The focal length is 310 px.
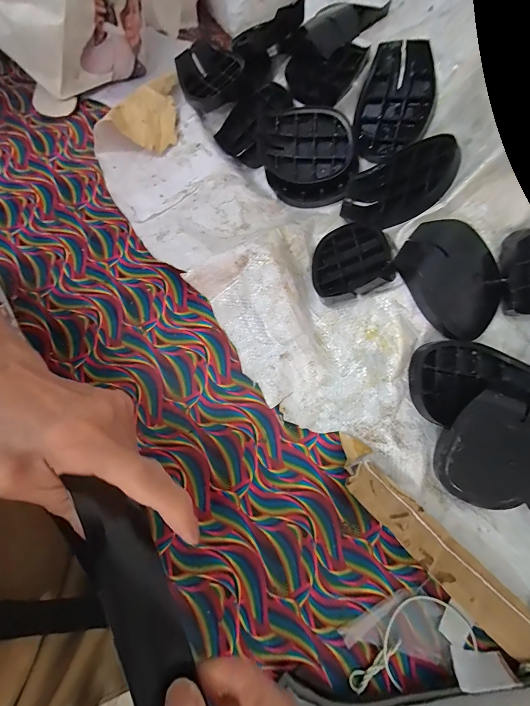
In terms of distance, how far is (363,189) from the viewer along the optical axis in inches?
15.18

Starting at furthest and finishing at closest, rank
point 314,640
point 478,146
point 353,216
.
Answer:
point 353,216
point 478,146
point 314,640

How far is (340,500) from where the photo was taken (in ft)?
0.961

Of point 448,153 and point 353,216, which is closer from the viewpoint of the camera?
point 448,153

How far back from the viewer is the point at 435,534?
0.268 meters

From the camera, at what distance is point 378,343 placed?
1.029 ft

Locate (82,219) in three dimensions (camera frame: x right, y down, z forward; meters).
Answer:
(-0.233, -0.170, 0.393)

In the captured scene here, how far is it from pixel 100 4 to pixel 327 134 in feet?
1.129

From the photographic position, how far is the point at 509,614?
0.830 ft

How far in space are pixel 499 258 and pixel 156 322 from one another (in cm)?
37.3

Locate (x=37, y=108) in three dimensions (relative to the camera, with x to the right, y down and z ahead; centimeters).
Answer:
(-33.7, -36.3, 45.6)

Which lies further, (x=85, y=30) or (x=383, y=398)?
(x=85, y=30)

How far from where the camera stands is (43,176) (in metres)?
0.416

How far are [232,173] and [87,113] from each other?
27.2 centimetres

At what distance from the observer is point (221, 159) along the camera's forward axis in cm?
41.8

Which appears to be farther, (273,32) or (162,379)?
(273,32)

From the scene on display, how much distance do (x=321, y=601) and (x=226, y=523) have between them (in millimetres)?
104

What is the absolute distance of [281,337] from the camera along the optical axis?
327mm

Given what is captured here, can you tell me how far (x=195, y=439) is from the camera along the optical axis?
1.011 ft

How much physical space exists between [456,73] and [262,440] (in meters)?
0.473

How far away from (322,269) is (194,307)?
159 mm

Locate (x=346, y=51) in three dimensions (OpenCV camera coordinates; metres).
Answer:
(0.110, -0.405, 0.413)

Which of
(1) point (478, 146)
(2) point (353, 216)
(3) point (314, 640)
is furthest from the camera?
(2) point (353, 216)
